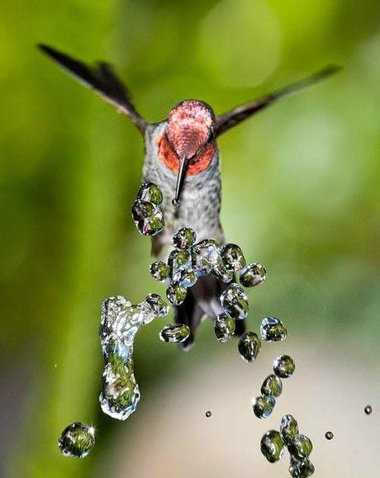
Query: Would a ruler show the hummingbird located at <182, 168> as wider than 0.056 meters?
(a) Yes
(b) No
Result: a
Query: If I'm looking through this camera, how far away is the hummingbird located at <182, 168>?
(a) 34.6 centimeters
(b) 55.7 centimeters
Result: a
